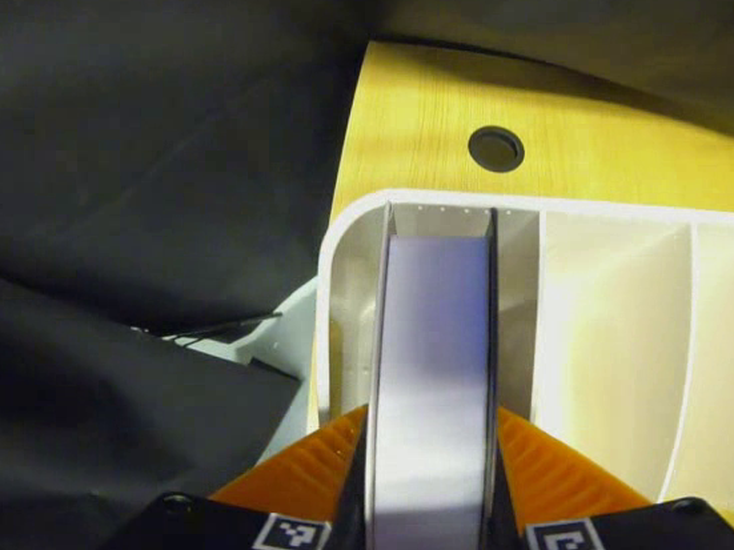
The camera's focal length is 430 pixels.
Could you estimate how far the spot at (108,156) is from the camera? Answer in metres. Tell me briefly. -> Its depth is about 0.294 metres.
Could you estimate how far the spot at (260,120) is from the camera? Answer in metres. Tell me briefly. -> Its depth is about 0.407 metres.
Could you estimate how far the spot at (380,96) is from the camera? Answer in metres. Tell me briefly. -> Its depth is about 0.410 metres.
